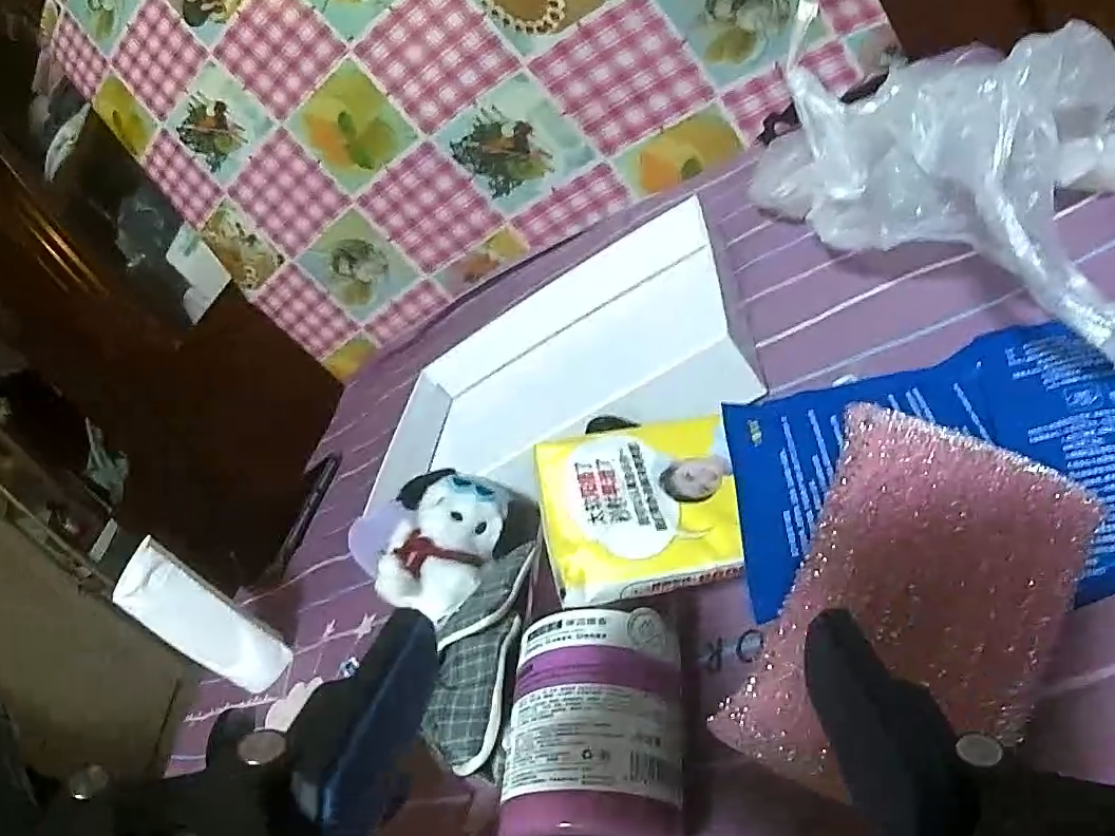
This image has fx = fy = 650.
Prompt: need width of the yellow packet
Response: about 6.5 centimeters

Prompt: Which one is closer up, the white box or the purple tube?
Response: the purple tube

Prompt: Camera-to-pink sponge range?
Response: about 15.0 centimeters

